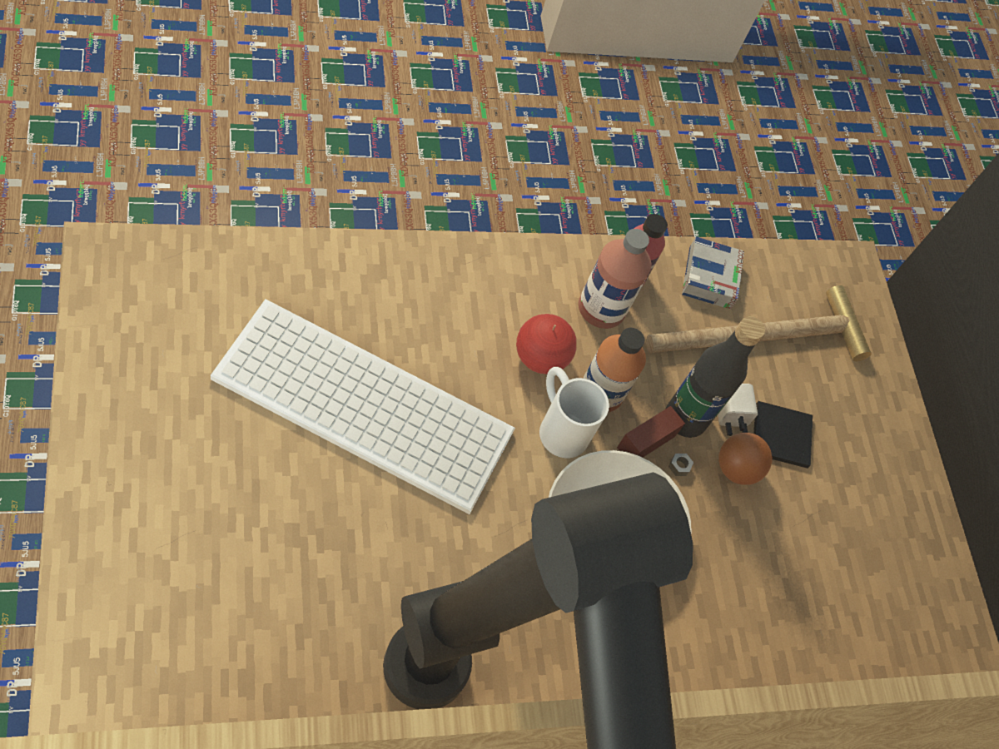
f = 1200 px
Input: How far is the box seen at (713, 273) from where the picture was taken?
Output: 1.7 metres
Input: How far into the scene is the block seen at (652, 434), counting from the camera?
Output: 1.5 metres
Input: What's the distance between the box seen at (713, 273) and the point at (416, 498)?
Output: 0.5 metres
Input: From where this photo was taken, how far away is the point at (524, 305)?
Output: 1.6 metres
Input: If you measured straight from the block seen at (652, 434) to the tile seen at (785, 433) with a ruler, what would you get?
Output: 0.2 metres
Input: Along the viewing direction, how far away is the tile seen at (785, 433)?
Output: 1.6 metres
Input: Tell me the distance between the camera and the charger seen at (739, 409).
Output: 1.6 metres
